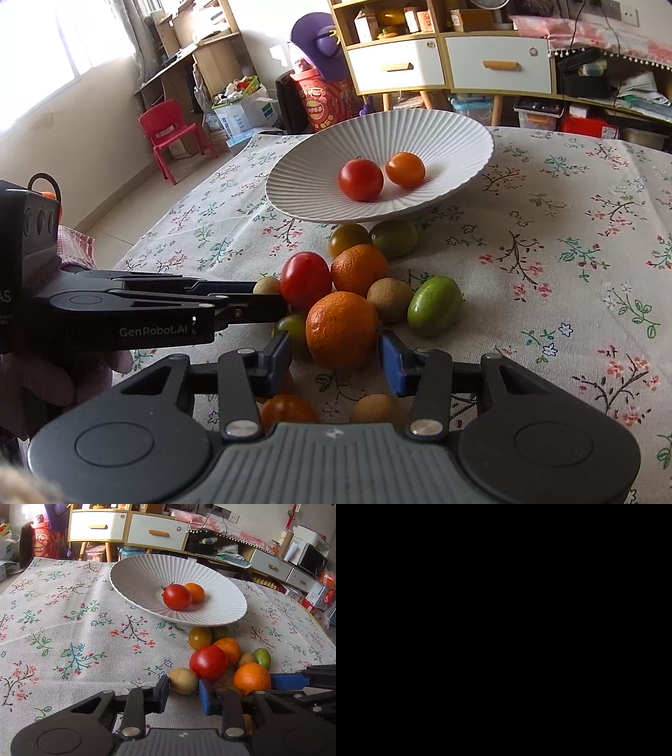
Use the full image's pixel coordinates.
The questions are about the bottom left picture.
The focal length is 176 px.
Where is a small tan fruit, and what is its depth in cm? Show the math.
Position in the image: (183, 682)
Edge pixels: (183, 667), (183, 694)
Size in the image = 694 - 667 = 27 px
Physical size ≈ 2.3 cm
Distance from the camera = focal length · physical size / size in the image = 176 · 2.3 / 27 = 15.0 cm
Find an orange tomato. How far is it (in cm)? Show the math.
Position in the image: (197, 592)
Edge pixels: (192, 582), (200, 603)
Size in the image = √((200 - 192)² + (603 - 582)²) = 22 px
Physical size ≈ 3.5 cm
Distance from the camera = focal length · physical size / size in the image = 176 · 3.5 / 22 = 28.0 cm
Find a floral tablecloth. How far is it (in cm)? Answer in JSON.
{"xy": [71, 632], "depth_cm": 17.3}
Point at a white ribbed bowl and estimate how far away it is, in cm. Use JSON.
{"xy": [141, 578], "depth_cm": 26.5}
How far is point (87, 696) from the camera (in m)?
0.132
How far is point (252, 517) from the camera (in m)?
1.165
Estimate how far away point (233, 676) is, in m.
0.176
